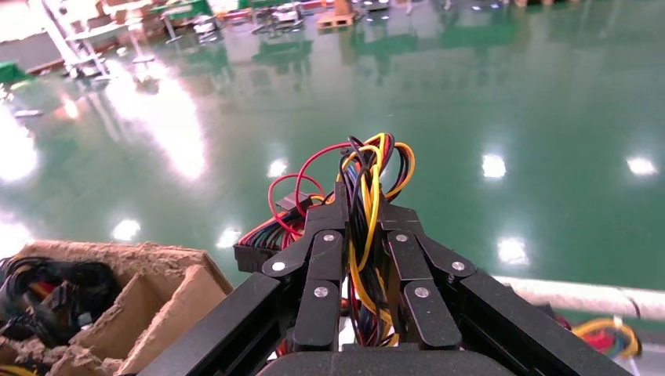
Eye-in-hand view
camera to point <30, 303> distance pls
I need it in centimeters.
Estimated at 30.8 centimetres.
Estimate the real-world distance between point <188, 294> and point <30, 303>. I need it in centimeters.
Somewhere around 14.5 centimetres.
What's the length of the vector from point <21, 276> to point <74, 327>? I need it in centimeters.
The distance is about 7.0 centimetres.
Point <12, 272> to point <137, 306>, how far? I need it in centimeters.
Just about 11.3 centimetres.
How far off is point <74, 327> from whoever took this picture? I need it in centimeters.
I'd estimate 32.6 centimetres.
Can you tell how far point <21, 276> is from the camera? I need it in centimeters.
32.2 centimetres or so.
